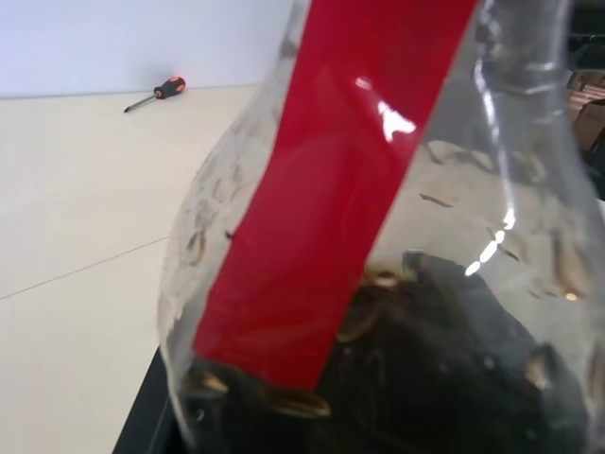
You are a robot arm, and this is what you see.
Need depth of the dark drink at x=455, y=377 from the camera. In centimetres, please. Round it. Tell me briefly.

The z-distance from the camera to the dark drink at x=455, y=377 is 8 centimetres.

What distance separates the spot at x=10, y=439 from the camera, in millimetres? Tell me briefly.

The spot at x=10, y=439 is at a depth of 178 millimetres.

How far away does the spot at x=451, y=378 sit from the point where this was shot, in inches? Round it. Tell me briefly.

The estimated depth of the spot at x=451, y=378 from the camera is 3 inches.

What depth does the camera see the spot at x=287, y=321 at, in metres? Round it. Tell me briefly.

The distance from the camera to the spot at x=287, y=321 is 0.08 metres.

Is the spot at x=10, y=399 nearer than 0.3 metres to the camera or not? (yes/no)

yes

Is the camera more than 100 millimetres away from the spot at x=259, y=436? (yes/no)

no

